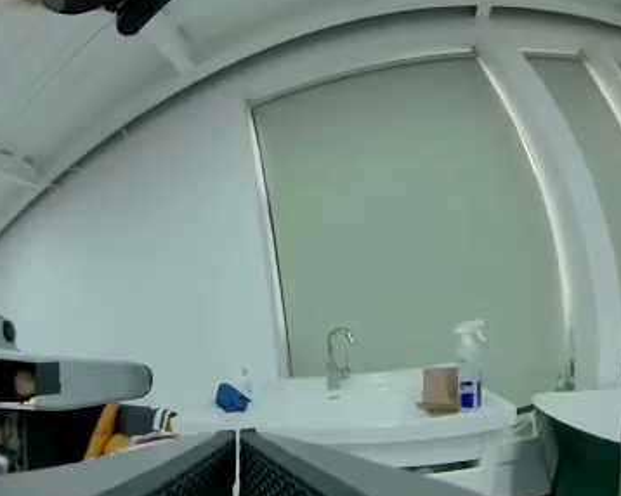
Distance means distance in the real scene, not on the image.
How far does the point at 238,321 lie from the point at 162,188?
1042 mm

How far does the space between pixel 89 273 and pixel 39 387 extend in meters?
2.067

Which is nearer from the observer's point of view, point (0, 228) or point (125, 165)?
point (125, 165)

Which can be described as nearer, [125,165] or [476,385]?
[476,385]

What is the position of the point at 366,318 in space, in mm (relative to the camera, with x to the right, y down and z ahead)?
(294, 346, 1316)

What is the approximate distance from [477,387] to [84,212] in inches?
104.39

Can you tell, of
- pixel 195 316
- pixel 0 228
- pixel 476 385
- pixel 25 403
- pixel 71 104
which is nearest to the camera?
pixel 25 403

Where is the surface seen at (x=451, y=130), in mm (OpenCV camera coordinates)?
(844, -699, 1519)

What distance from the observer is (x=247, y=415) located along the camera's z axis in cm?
79.3

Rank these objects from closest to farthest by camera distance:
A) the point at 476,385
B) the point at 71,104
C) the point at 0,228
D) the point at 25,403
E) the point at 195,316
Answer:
the point at 25,403 < the point at 476,385 < the point at 195,316 < the point at 71,104 < the point at 0,228

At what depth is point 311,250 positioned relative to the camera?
1.450 metres

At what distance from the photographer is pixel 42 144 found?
1.598m

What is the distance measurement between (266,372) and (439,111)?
1791mm

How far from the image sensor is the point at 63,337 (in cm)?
141.0

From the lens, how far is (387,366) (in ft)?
4.064

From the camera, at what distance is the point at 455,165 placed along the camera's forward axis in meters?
1.462

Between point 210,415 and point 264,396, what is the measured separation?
31.9 centimetres

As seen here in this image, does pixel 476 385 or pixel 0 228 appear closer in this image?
pixel 476 385

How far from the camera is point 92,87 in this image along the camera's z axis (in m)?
1.430

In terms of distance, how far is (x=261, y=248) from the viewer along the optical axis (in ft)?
4.307

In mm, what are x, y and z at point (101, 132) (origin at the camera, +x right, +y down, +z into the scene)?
(-1631, -1059, 1689)

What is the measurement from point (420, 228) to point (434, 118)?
709 mm

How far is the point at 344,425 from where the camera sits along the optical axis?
0.605 meters
